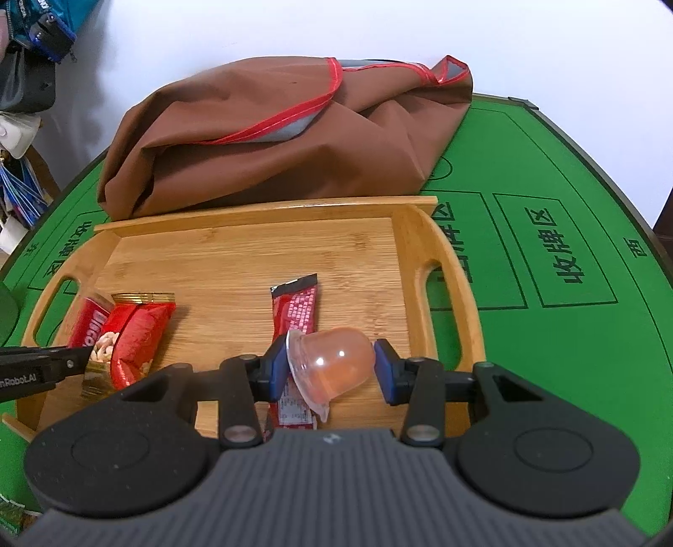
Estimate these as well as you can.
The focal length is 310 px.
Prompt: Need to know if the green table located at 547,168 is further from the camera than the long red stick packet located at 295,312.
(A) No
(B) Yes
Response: B

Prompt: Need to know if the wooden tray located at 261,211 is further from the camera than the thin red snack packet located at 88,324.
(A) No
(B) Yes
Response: B

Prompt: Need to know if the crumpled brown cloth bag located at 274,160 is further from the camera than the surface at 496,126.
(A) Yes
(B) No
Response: B

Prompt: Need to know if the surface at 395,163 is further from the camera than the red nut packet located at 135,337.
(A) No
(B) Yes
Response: B

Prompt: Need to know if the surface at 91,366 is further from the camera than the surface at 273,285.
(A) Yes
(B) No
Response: B

